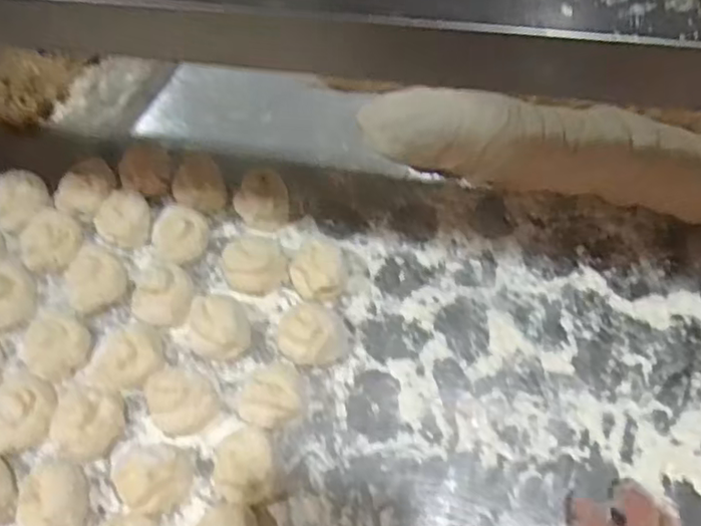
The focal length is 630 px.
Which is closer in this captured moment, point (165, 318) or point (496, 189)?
point (165, 318)

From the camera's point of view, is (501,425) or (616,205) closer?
(501,425)

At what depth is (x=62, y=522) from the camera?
45.4 centimetres

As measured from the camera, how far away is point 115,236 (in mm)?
570

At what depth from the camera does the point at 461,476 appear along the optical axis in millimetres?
484

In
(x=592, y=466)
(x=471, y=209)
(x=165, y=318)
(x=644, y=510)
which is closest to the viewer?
(x=644, y=510)

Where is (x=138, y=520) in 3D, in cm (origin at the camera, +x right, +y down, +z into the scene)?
(-15.4, 18.7, 45.5)

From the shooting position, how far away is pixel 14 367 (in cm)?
53.7

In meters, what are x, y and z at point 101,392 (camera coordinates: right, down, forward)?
(-0.198, 0.103, 0.497)

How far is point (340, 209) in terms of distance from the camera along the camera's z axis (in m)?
0.598

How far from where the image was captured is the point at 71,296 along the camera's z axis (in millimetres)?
554

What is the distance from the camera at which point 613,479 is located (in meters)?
0.479

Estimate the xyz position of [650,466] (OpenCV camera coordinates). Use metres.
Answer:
(0.227, 0.154, 0.484)

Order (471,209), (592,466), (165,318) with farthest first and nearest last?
(471,209), (165,318), (592,466)

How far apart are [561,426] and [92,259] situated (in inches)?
16.35

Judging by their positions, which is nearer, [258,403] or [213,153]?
[258,403]

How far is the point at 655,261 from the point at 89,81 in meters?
0.590

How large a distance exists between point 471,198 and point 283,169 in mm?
186

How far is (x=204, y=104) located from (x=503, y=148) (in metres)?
0.314

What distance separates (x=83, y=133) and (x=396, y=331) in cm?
38.8

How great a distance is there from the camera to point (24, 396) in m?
0.489

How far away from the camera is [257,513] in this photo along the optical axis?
0.465 m

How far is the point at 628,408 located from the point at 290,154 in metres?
0.383
